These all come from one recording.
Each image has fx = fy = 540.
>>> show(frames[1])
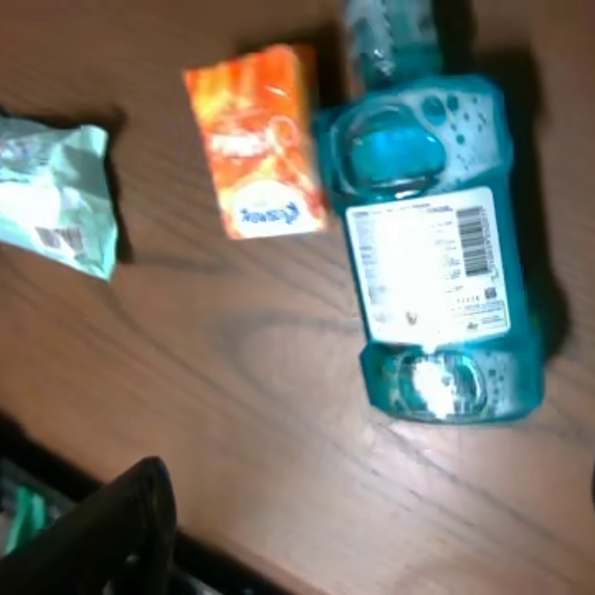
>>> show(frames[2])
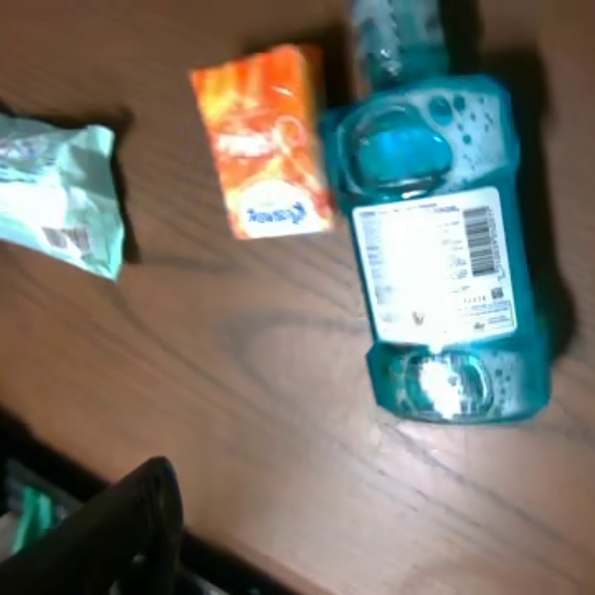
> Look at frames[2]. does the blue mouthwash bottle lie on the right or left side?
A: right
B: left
A: right
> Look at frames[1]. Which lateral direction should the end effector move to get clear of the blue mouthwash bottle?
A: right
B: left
B: left
